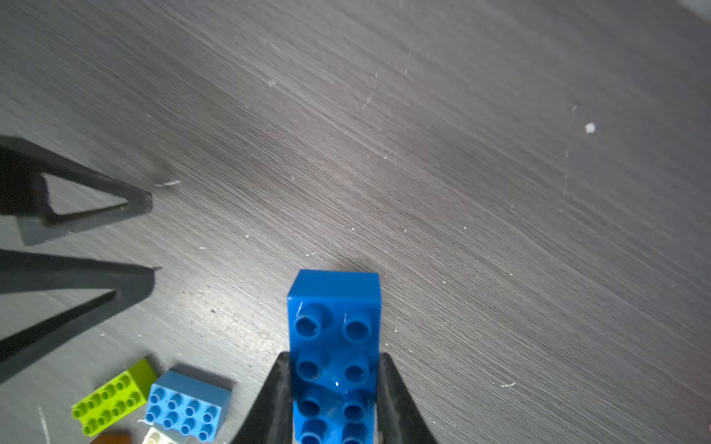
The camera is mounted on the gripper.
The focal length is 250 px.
Query: Would pushing the blue brick at pixel column 334, row 304 to the right, as seen from the camera, move it toward the lime green brick at pixel column 119, row 396? Answer in JSON.
Result: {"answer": "no"}
Query: If tape were laid horizontally from the left edge of the picture, which would it reach using less tape, the blue brick at pixel column 334, row 304 or the lime green brick at pixel column 119, row 396? Answer in JSON.
Result: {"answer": "the lime green brick"}
Query: If the gripper always grabs whichever remaining object is closest to the camera, would it grab the lime green brick at pixel column 119, row 396 earlier than the blue brick at pixel column 334, row 304? Answer in JSON.
Result: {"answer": "no"}
